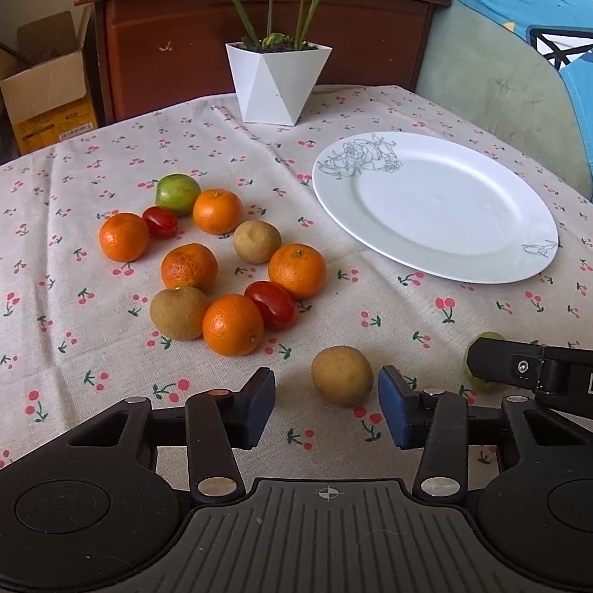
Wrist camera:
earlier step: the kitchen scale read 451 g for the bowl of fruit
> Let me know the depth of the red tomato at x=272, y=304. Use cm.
The range from the camera to the red tomato at x=272, y=304 is 19.0 cm.
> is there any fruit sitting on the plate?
no, the plate is empty.
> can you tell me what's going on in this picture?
a black gripper is reaching over a table covered with a cherry-print cloth, with a round brown fruit between its fingers. orange citrus, red tomatoes, more brown fruit and a green fruit are scattered nearby. there's also a plate, a potted plant and a cardboard box further back.
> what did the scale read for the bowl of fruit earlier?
it read 451 g.
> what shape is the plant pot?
angular and faceted, narrower at the bottom
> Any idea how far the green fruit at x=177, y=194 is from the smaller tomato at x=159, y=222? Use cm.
Measured point to point, the green fruit at x=177, y=194 and the smaller tomato at x=159, y=222 are 2.3 cm apart.
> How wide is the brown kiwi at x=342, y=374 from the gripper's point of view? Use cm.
The width of the brown kiwi at x=342, y=374 is 2.6 cm.
